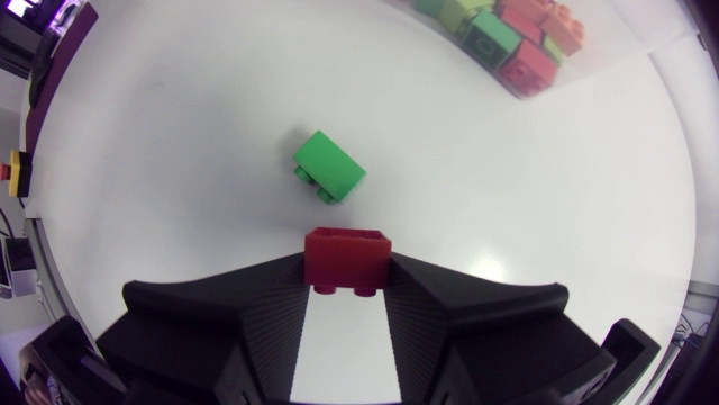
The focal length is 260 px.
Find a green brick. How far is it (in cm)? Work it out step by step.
Location: (328, 168)
Endpoints: (301, 146), (349, 190)
Size in pixels = sqrt((349 - 301)**2 + (190 - 146)**2) = 65 px
Actual size ~ 3.1 cm
Distance = focal length * actual size / size in pixels = 260 * 3.1 / 65 = 12.4 cm
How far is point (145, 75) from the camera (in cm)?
16.4
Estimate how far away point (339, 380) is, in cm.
13.8
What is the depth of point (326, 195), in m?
0.119
